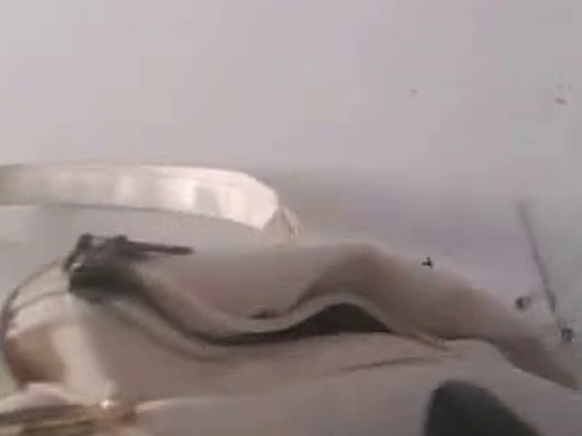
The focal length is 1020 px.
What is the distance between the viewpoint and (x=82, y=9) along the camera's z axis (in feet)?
1.529

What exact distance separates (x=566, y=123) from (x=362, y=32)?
0.281 feet

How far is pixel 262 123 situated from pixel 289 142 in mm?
16

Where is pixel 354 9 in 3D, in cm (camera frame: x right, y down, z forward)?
(2.3, -7.7, 38.2)

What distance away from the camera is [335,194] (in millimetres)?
359

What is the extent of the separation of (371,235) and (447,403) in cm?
23.4

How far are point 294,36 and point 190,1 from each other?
0.061m

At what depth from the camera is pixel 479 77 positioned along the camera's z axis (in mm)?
346

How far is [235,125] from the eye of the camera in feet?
1.292

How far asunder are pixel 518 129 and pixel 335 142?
0.212 feet

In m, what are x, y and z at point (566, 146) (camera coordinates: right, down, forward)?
(0.083, -0.022, 0.323)

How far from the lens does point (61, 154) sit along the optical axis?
441 mm

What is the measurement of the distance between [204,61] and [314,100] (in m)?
0.061

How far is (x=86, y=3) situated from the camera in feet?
1.527

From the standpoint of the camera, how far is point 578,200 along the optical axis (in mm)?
315

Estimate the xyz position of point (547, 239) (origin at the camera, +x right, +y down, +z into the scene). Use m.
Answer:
(0.075, 0.006, 0.316)

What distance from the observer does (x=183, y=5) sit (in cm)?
43.1

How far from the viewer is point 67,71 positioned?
457mm
